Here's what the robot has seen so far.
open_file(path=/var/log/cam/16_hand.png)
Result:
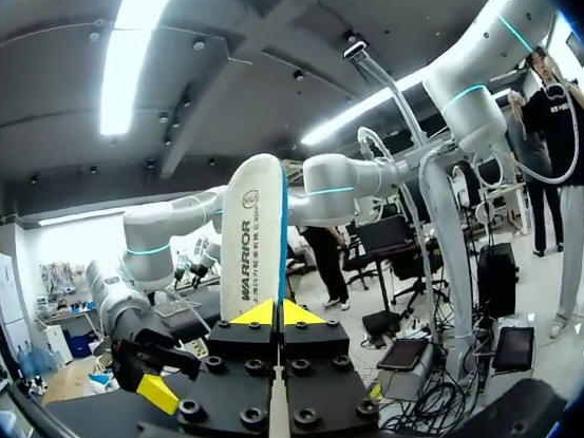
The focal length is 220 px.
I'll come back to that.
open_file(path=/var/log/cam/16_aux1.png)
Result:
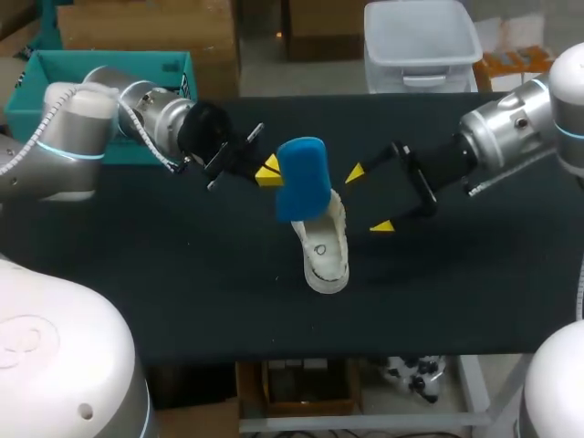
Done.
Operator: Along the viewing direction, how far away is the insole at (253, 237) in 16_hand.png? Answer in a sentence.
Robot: The camera's distance to the insole at (253, 237) in 16_hand.png comes out to 0.4 ft.
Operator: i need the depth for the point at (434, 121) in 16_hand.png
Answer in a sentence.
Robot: The point at (434, 121) in 16_hand.png has a depth from the camera of 13.2 ft.
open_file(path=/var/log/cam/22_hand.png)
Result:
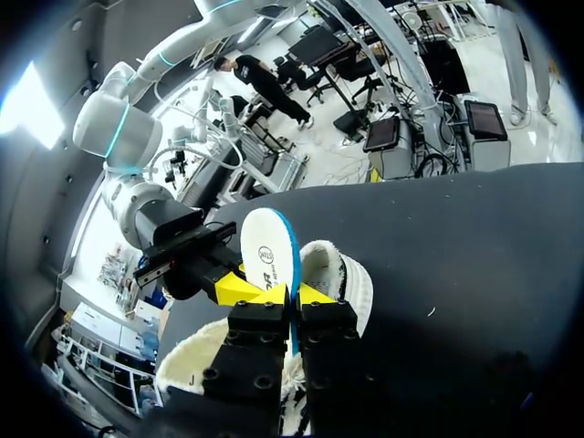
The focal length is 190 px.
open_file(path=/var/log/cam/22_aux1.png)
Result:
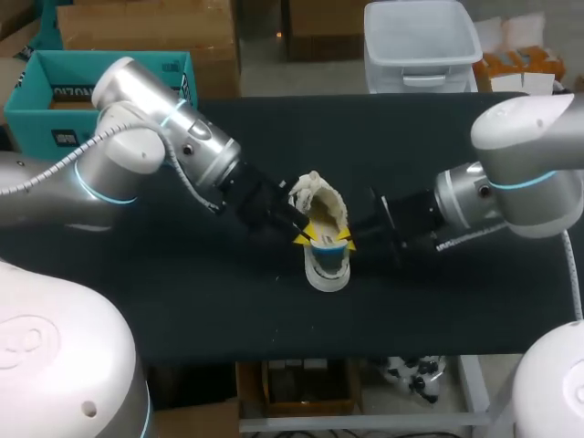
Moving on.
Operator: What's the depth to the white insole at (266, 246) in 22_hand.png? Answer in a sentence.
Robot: The estimated depth of the white insole at (266, 246) in 22_hand.png from the camera is 0.4 ft.
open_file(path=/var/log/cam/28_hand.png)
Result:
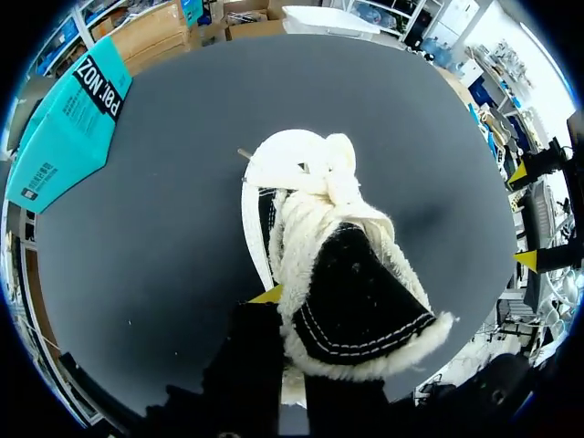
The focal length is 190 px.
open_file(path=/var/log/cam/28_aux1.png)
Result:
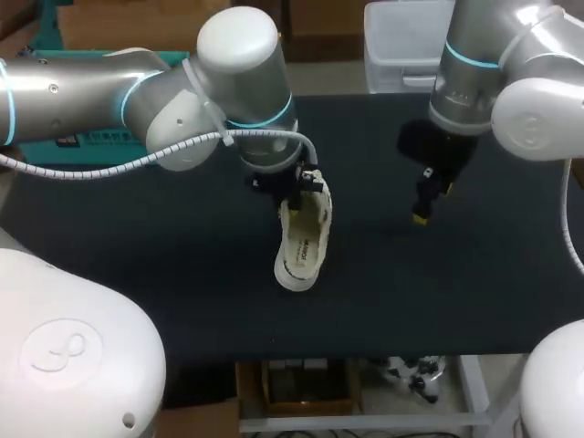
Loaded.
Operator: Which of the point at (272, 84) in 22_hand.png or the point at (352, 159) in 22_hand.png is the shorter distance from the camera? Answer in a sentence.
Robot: For the point at (272, 84) in 22_hand.png versus the point at (352, 159) in 22_hand.png, closer to the camera is the point at (352, 159) in 22_hand.png.
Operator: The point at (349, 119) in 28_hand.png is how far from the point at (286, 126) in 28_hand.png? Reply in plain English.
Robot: Straight-line distance, the point at (286, 126) in 28_hand.png to the point at (349, 119) in 28_hand.png: 0.3 ft.
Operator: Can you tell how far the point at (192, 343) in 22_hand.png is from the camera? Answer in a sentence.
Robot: From where the picture was taken, the point at (192, 343) in 22_hand.png is about 0.3 ft away.
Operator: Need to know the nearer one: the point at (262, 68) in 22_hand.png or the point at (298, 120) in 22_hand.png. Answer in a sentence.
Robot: Comparing the point at (262, 68) in 22_hand.png with the point at (298, 120) in 22_hand.png, the nearer to the camera is the point at (262, 68) in 22_hand.png.
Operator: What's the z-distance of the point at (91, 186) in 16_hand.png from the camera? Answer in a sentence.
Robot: Measured from the camera, the point at (91, 186) in 16_hand.png is 10.5 ft away.
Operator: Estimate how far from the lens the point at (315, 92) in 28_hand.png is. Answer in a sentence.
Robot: Looking through the camera, the point at (315, 92) in 28_hand.png is about 0.8 ft away.
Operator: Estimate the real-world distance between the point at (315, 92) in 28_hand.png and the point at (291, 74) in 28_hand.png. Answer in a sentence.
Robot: The straight-line distance between the point at (315, 92) in 28_hand.png and the point at (291, 74) in 28_hand.png is 0.2 ft.
